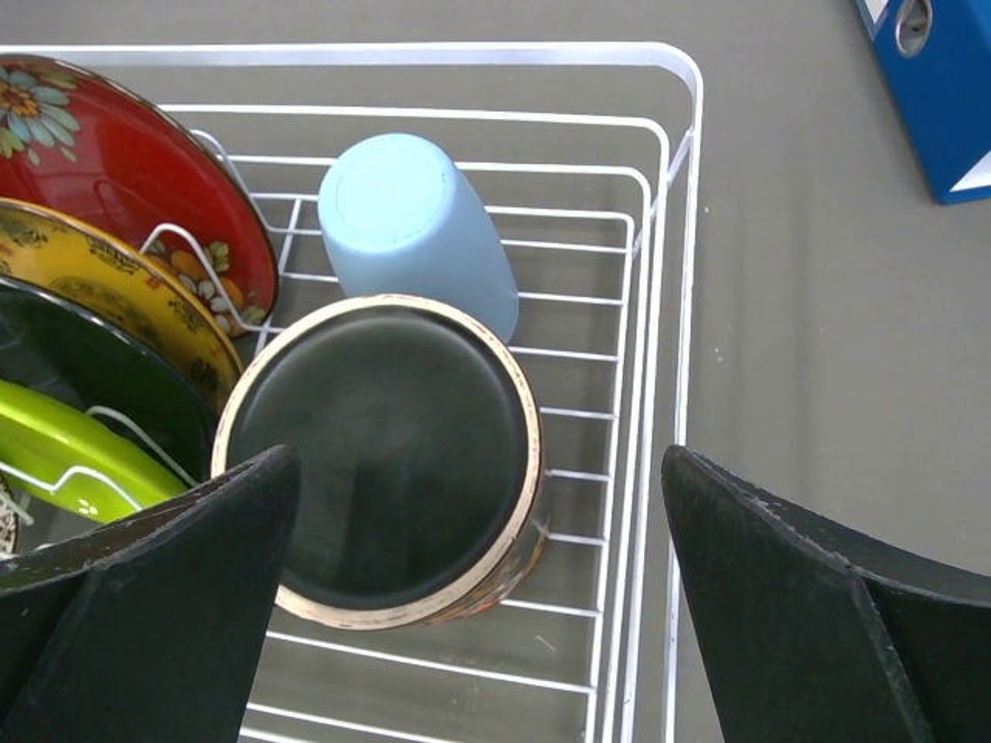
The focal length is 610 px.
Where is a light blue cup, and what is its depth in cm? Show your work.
Position in the image: (408, 228)
Edge pixels: (319, 198), (503, 251)
Span in pixels = √((503 - 319)² + (251 - 198)²) = 191 px
Actual span ≈ 7.0 cm
Depth = focal length · actual span / span in pixels = 610 · 7.0 / 191 = 22.4 cm
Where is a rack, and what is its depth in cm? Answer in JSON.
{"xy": [545, 666], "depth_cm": 26.9}
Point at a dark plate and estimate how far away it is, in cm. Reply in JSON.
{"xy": [64, 352], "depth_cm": 22.8}
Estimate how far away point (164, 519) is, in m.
0.095
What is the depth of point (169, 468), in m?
0.248
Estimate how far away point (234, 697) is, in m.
0.111
